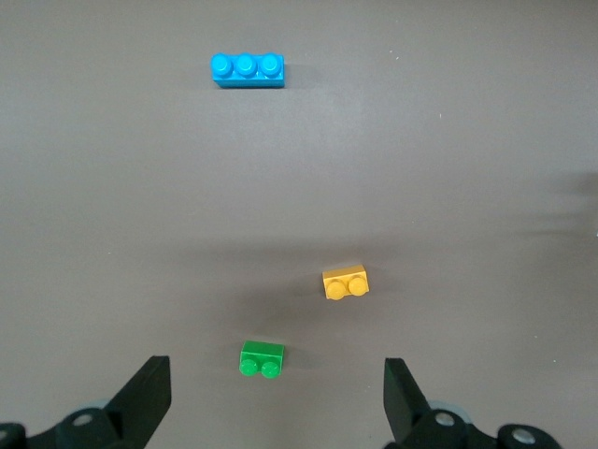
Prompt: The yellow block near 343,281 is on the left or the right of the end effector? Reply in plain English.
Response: In the photo, the yellow block near 343,281 is found to the right of the gripper.

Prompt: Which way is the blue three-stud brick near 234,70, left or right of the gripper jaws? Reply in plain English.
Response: From the hand's current position, the blue three-stud brick near 234,70 is to the left.

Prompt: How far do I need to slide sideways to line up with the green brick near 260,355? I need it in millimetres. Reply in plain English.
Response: I need to move sideways to line up with the green brick near 260,355, and the move is 52 millimetres left.

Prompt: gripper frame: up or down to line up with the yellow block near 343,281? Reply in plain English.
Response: For pointing at the yellow block near 343,281, the required vertical shift in the gripper's own frame is down.

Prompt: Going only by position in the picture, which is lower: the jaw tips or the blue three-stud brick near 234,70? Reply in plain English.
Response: The jaw tips are lower in the picture.

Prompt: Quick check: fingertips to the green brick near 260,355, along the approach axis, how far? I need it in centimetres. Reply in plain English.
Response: Looking down the gripper's axis, the fingertips are behind the green brick near 260,355 by 36.2 centimetres.

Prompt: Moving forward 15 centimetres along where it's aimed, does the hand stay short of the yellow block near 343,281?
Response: Yes

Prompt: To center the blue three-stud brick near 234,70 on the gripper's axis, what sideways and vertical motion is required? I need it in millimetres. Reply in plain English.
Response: Aligning the claw with the blue three-stud brick near 234,70 in the gripper's own frame takes 79 millimetres left and 241 millimetres up.

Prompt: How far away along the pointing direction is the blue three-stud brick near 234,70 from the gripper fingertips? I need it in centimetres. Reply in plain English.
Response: Along the gripper's pointing direction, the blue three-stud brick near 234,70 lies ahead of the fingertips by 33.1 centimetres.

